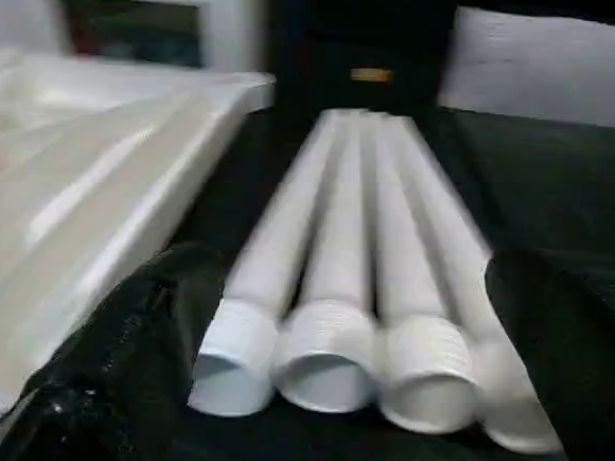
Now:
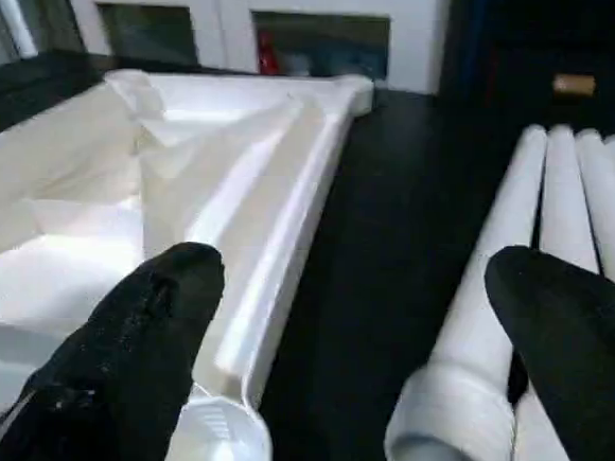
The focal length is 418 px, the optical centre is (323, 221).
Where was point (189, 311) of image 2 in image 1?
on the gripper
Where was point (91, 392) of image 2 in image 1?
on the gripper
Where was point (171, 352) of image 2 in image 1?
on the gripper
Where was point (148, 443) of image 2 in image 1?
on the gripper
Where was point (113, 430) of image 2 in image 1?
on the gripper
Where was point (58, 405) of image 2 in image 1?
on the gripper
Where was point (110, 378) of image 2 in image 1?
on the gripper
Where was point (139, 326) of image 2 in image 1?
on the gripper
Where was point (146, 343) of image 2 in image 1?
on the gripper
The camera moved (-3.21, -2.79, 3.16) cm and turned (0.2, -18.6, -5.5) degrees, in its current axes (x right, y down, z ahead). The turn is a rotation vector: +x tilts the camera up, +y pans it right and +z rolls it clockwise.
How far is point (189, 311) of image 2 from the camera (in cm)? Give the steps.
Match in image 1: it moves with the camera, so can't triangulate
Estimated depth: about 8.1 cm
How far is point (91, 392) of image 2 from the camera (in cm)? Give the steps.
Match in image 1: it moves with the camera, so can't triangulate
Estimated depth: about 5.4 cm
